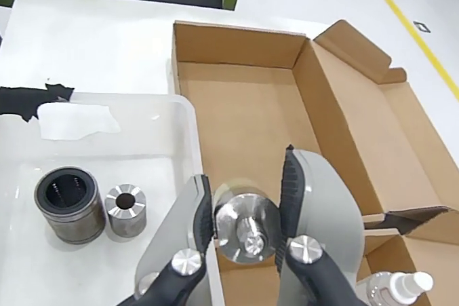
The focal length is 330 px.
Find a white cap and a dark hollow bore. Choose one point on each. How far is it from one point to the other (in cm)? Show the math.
White cap: at (406, 285), depth ≈ 25.6 cm
Dark hollow bore: at (66, 190), depth ≈ 31.5 cm
Difference in the image plane ≈ 31.7 cm
Depth difference = 31.5 - 25.6 = 5.9 cm
Straight-line distance = sqrt(difference in the image plane^2 + depth difference^2) = sqrt(31.7^2 + 5.9^2) = 32.2 cm
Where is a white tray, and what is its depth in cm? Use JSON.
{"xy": [8, 288], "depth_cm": 29.6}
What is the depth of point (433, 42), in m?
2.19
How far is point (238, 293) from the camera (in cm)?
34.6
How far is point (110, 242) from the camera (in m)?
0.34
